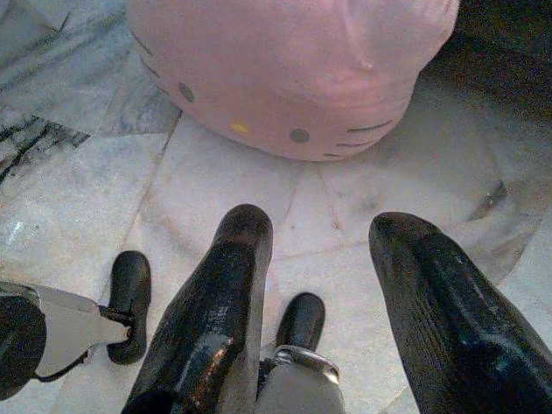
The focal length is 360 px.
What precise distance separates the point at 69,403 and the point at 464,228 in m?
0.747

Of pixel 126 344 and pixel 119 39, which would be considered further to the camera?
pixel 119 39

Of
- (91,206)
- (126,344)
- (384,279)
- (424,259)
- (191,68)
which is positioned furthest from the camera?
(91,206)

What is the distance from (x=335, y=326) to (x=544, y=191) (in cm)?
44.8

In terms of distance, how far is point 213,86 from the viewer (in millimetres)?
471

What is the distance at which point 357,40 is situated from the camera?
36.0 cm

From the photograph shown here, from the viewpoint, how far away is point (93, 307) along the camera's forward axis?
456mm

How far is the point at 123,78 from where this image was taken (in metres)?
0.691

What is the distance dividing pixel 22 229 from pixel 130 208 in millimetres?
205

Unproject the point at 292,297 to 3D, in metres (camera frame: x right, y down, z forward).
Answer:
(0.029, 0.157, 0.620)

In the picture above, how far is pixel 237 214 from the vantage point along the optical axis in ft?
0.312

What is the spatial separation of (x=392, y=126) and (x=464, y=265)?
49.1 centimetres

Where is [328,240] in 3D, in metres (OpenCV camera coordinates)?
(0.093, 0.059, 0.632)

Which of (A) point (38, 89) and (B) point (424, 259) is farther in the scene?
(A) point (38, 89)

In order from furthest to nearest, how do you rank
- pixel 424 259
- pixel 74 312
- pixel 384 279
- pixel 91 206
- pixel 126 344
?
pixel 91 206, pixel 126 344, pixel 74 312, pixel 384 279, pixel 424 259

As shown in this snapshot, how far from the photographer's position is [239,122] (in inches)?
20.74

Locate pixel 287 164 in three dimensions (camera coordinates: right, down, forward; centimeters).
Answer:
(2.1, -7.7, 65.2)

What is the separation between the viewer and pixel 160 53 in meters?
0.482

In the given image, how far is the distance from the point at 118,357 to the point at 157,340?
2.005 ft

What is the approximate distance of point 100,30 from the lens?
28.05 inches

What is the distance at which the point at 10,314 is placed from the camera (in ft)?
1.043

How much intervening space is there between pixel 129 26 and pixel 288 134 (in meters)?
0.279
